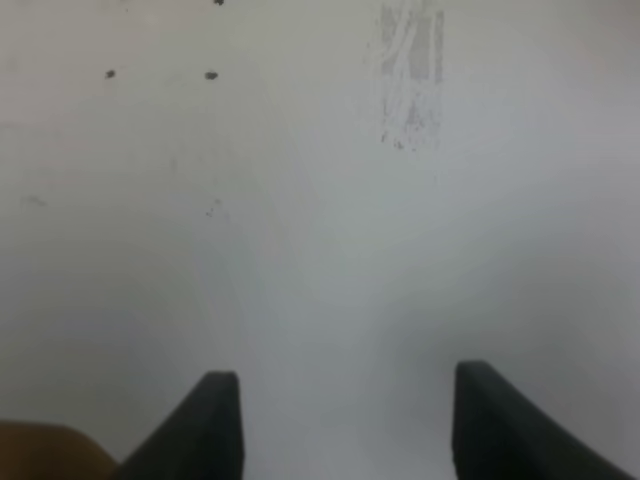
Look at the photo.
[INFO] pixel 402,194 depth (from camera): 0.379 m
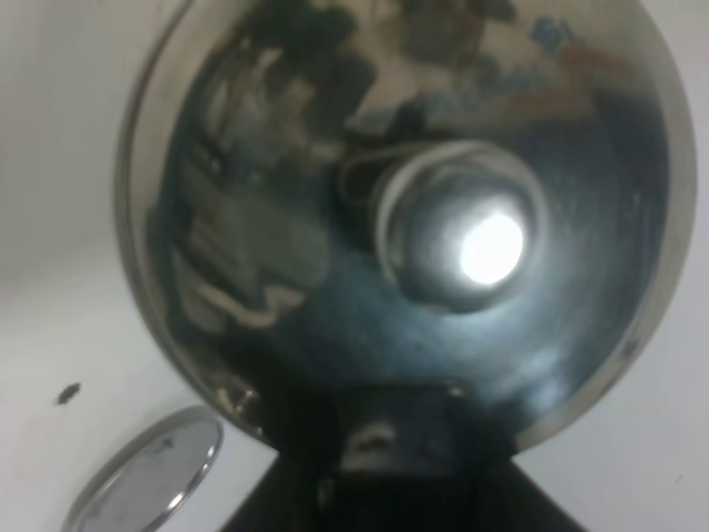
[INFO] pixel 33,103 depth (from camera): 0.162 m
